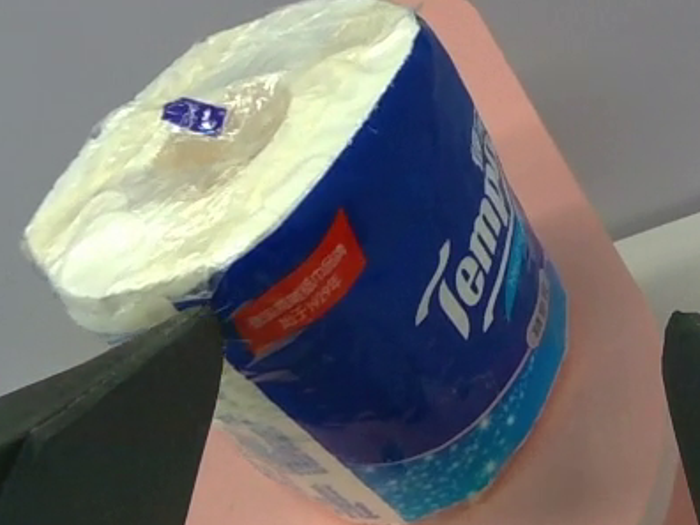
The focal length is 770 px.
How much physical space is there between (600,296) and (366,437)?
0.333 feet

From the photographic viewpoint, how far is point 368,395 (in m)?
0.176

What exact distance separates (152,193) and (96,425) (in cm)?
8.6

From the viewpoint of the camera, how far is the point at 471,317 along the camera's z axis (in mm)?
183

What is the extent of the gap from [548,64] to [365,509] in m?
0.470

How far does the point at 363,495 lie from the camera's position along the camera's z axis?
20.4cm

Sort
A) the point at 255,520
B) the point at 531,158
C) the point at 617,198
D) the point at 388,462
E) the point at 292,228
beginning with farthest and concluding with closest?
1. the point at 617,198
2. the point at 531,158
3. the point at 255,520
4. the point at 388,462
5. the point at 292,228

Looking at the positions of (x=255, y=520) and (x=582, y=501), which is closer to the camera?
(x=582, y=501)

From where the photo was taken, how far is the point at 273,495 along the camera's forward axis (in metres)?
0.253

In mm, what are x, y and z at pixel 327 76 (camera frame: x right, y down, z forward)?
(-4, -42, 175)

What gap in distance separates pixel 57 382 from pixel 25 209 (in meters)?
0.662

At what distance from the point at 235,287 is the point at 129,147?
2.65 inches

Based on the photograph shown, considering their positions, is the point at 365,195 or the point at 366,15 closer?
the point at 365,195

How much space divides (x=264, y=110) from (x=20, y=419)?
0.101 metres

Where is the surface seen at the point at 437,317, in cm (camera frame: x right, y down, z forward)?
(2.0, 1.2, 17.5)

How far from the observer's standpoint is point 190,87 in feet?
0.677

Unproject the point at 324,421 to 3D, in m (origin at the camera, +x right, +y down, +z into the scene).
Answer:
(-0.005, 0.036, 0.178)

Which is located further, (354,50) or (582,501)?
(582,501)

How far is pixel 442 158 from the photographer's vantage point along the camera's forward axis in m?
0.170

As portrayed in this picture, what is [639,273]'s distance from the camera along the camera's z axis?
0.683 metres

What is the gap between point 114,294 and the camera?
0.525ft

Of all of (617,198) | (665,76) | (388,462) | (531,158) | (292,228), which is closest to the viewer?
(292,228)

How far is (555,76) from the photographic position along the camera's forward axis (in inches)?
23.75
